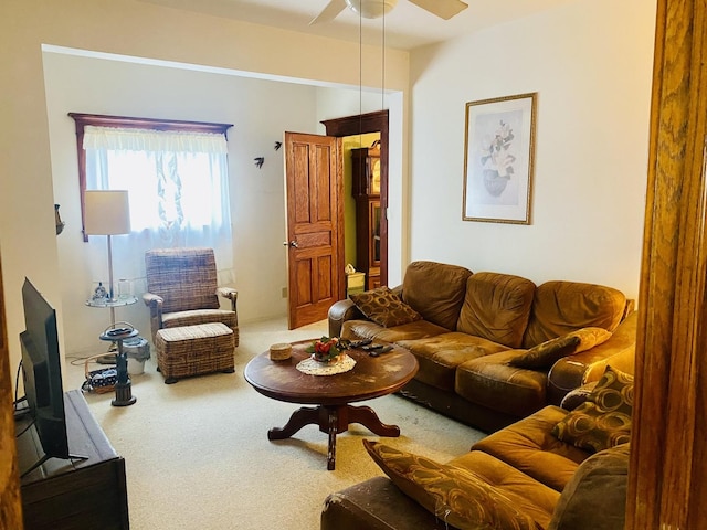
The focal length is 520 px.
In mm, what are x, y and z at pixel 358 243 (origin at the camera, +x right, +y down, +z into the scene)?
(65, -283, 6879)

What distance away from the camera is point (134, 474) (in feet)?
9.18

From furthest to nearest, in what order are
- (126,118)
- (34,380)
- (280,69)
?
(126,118) > (280,69) > (34,380)

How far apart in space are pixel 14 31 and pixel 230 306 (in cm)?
328

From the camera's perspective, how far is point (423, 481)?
1.41m

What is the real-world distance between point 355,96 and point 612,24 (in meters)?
2.80

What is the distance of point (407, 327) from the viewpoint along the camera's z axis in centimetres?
395

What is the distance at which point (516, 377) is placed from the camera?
9.55ft

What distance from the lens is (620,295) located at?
3.27m

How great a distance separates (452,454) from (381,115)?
337cm

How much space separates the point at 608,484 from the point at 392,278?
4.07m

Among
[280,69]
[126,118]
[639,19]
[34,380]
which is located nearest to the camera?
[34,380]

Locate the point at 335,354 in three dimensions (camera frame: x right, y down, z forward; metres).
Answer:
(-0.10, 0.51, 2.99)

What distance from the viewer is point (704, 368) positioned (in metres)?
0.56

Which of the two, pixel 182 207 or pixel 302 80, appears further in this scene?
pixel 182 207

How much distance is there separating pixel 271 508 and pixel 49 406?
1.26 metres

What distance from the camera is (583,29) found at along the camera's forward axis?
3.46m

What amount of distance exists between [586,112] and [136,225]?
399 centimetres

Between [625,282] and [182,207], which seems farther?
[182,207]

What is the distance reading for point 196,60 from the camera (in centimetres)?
365

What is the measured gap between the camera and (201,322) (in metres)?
4.65

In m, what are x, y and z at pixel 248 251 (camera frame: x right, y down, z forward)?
(-1.17, -0.15, 5.82)

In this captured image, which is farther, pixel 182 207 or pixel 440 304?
pixel 182 207
